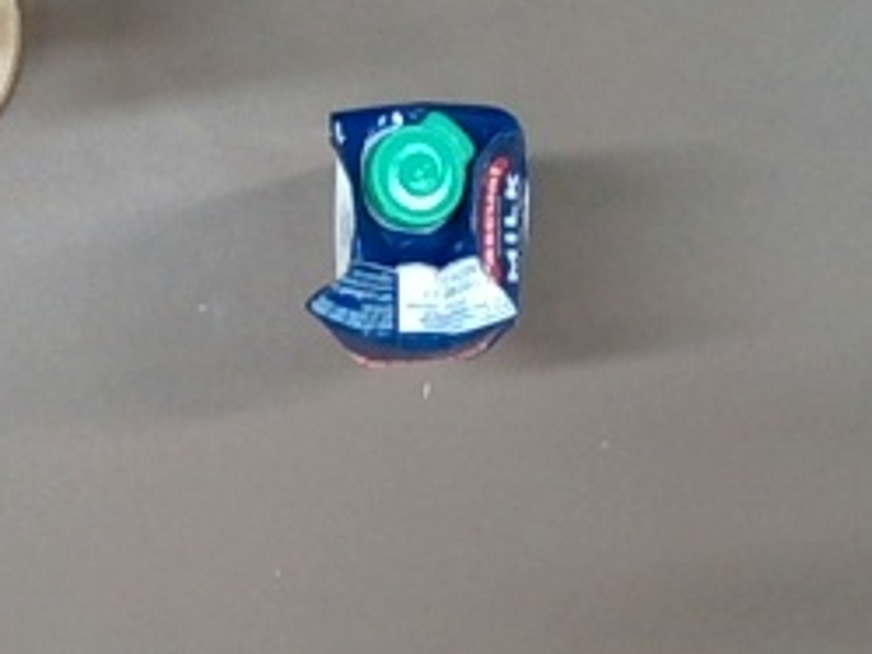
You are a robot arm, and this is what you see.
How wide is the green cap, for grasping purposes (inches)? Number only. 1.5
